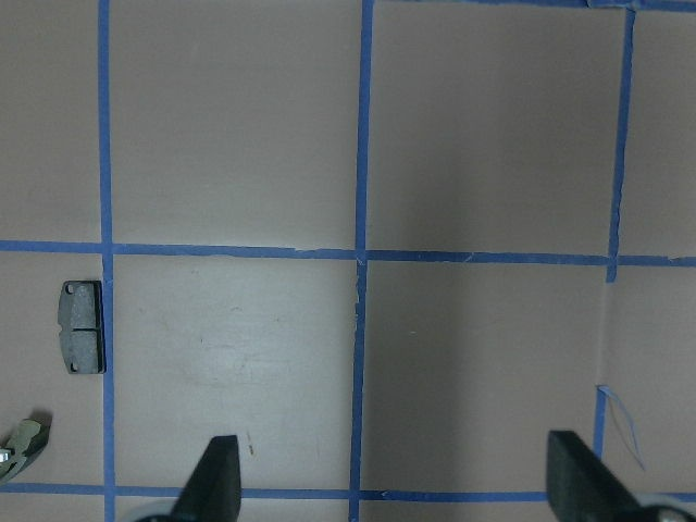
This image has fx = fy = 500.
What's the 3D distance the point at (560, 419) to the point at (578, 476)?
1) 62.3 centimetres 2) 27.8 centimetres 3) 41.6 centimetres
3) 41.6 centimetres
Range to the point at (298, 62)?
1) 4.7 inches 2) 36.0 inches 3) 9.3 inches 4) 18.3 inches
4) 18.3 inches
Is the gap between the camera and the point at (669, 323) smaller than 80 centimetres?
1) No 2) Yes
2) Yes
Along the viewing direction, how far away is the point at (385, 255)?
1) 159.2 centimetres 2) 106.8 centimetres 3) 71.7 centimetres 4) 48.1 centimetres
4) 48.1 centimetres
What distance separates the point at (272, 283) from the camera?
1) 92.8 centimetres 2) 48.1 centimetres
2) 48.1 centimetres
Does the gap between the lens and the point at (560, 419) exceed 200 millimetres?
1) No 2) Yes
2) Yes
